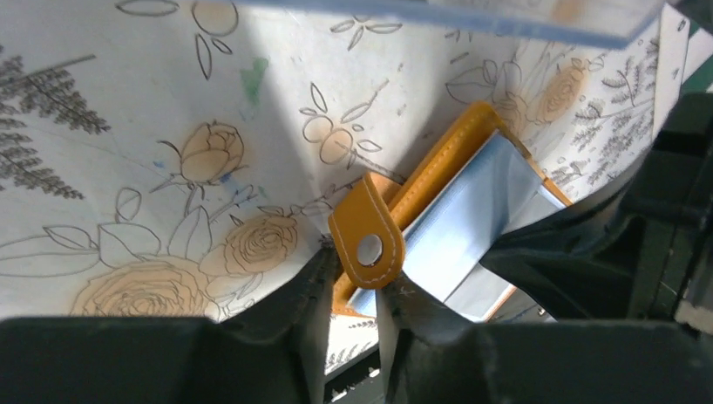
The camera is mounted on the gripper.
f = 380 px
Prompt: Is the point at (697, 295) located more distant from the camera compared to the point at (298, 328)? True or false?
Response: true

Prompt: Is the point at (662, 59) located more distant from the camera compared to the point at (466, 58)? True or false?
Response: true

Prompt: Is the point at (600, 283) located more distant from the camera compared to the point at (247, 147)? True or false?
Response: true

Prompt: If you stretched a string from the point at (247, 147) straight to the point at (600, 283), how long would it be? Tell me briefly.
Response: approx 140mm

Prompt: Please tell me the depth of the point at (313, 153) as seen from the camera. Tell me briefly.
Response: I'd estimate 120mm.

Prompt: I want to know how far the point at (313, 153) is from the point at (466, 58). Tell me briefly.
Response: It comes to 63mm.

